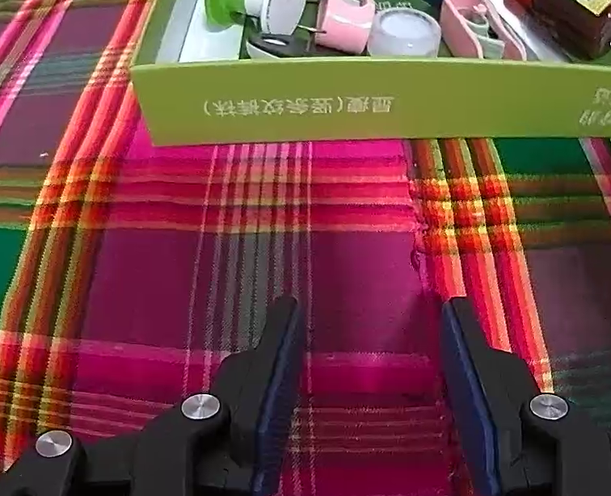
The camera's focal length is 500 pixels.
Prompt: Compared with pixel (587,299), is pixel (498,177) closer to the camera?
Response: No

Prompt: Pixel (586,423) is less than 4 cm from camera, true?
Response: No

Prompt: At what distance from the camera does pixel (280,225) appear? Tell me briefly.
Response: Close to 14.7 cm.

Prompt: closest to cam between pixel (505,327) and pixel (119,212)? Tell me briefly.
Response: Pixel (505,327), by the look of it.

Prompt: How far does pixel (499,115) lie from the point of view of this shot? Tell me briefly.
Response: I'd say 15.1 cm.

Prompt: What is the true 3D distance from pixel (505,327) to pixel (498,177)? Tell me briefly.
Response: That's roughly 5.3 cm.

